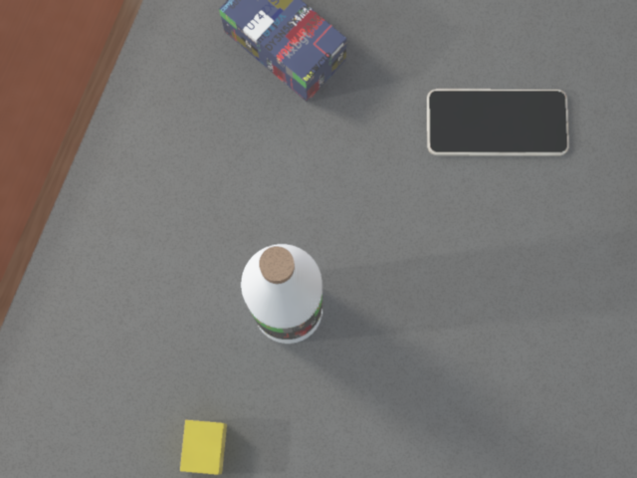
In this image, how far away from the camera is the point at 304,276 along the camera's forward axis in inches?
40.08

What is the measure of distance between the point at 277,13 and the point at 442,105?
8.41 inches

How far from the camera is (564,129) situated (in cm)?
126.6

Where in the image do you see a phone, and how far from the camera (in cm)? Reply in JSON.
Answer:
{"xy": [498, 122], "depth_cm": 126.8}

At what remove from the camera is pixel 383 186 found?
49.72 inches

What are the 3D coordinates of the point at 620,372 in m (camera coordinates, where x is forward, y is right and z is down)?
(1.222, 0.330, 0.146)

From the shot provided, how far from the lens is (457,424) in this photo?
3.978 feet

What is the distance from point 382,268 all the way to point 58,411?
388 mm

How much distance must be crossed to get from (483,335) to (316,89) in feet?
1.097

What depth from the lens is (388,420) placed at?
121.4 centimetres

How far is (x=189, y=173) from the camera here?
1.267 meters

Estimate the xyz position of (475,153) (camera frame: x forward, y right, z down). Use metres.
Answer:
(1.262, 0.177, -0.096)

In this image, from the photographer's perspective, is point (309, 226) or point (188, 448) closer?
point (188, 448)

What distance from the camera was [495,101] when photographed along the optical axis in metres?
1.273

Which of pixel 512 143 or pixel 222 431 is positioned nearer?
pixel 222 431

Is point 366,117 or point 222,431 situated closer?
point 222,431

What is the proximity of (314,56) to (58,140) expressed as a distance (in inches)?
33.55

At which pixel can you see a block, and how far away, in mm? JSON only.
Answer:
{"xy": [203, 447], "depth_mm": 1170}

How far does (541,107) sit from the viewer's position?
50.03 inches
